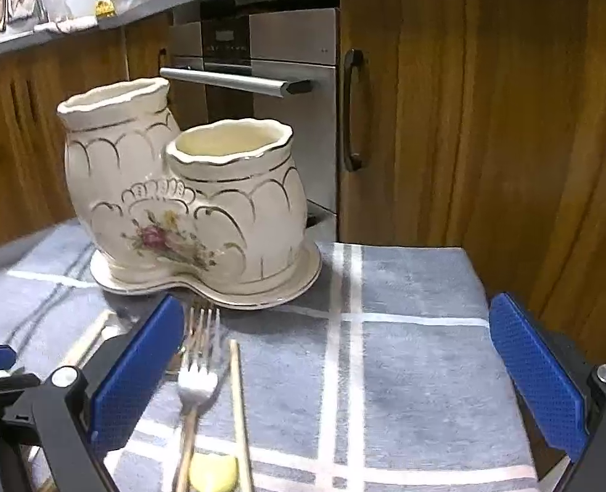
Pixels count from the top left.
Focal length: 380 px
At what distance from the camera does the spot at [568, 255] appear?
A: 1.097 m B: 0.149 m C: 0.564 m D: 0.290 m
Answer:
D
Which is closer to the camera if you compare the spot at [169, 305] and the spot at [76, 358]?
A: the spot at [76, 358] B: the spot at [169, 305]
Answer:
B
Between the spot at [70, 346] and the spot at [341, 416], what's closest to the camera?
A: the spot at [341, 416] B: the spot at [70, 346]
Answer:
A
